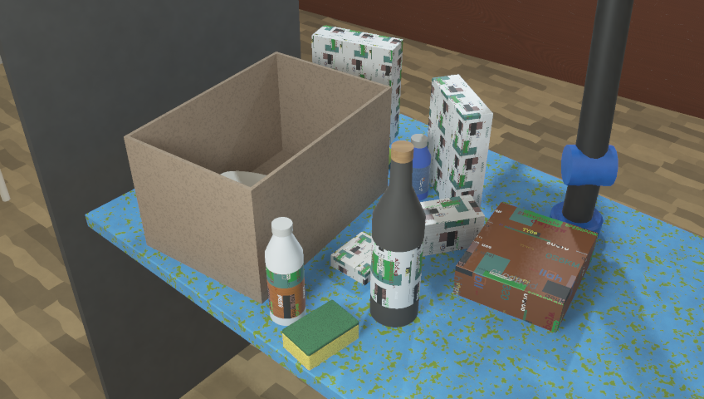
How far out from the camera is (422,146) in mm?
1301

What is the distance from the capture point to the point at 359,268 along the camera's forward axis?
45.87 inches

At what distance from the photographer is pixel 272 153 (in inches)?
58.00

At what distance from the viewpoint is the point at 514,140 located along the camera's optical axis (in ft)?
9.985

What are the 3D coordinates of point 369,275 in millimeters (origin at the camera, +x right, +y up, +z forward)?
(28, -124, 1167)

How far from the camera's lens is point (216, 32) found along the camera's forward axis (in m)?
1.546

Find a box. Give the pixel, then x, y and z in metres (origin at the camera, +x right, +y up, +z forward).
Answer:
(451, 224), at (0.166, -0.041, 1.203)

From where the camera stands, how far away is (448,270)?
1.202m

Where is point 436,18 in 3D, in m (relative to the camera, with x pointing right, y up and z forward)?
(0.438, 0.939, 3.731)

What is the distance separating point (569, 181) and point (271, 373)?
1.143 meters

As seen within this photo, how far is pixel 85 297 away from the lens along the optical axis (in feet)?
5.100

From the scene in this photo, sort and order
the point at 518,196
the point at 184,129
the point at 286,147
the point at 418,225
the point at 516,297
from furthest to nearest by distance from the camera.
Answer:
the point at 286,147 → the point at 518,196 → the point at 184,129 → the point at 516,297 → the point at 418,225

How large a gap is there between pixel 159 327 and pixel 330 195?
791 millimetres

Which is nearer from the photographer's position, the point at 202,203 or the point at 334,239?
the point at 202,203

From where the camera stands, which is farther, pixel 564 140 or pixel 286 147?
pixel 564 140

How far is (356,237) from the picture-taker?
4.037 feet

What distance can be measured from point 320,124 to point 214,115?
0.219 metres

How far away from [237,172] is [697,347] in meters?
0.827
